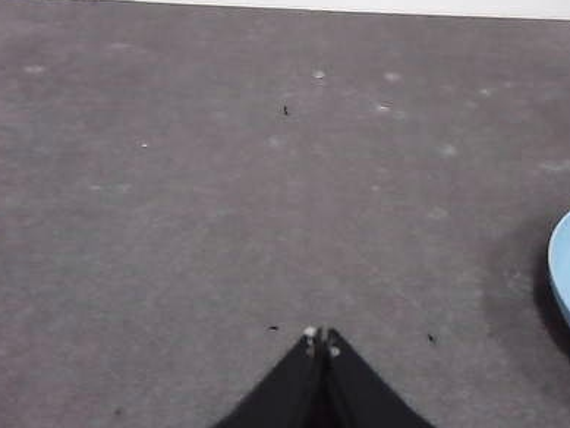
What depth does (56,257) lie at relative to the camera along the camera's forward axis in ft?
1.135

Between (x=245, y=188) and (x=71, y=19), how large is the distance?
0.367m

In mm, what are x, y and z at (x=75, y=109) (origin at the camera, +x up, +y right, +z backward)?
(76, -152, -497)

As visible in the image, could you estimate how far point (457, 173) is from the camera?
0.435 metres

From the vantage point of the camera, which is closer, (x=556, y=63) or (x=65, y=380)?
(x=65, y=380)

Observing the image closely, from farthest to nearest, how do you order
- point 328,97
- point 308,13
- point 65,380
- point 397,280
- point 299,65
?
point 308,13, point 299,65, point 328,97, point 397,280, point 65,380

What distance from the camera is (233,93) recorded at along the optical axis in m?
0.535

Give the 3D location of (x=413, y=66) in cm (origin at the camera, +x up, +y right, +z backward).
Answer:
(13.4, 11.7, -60.0)

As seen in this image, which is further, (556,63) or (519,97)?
(556,63)

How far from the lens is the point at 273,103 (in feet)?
1.708

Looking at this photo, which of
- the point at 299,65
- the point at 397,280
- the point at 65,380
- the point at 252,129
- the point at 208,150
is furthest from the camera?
the point at 299,65

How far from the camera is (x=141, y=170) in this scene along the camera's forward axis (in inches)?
16.65

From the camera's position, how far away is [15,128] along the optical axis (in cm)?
46.7

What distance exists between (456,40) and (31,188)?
0.450 meters

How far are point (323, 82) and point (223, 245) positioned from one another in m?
0.248

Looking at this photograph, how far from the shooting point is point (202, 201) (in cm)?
39.5

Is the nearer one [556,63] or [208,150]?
[208,150]

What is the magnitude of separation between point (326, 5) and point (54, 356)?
0.559m

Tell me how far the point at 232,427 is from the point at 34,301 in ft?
0.820

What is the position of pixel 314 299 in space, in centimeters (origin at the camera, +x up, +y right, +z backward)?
(-4.2, 1.4, -32.2)

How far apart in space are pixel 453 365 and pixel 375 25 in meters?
0.489

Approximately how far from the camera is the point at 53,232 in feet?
1.193

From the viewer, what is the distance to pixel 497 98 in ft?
1.781
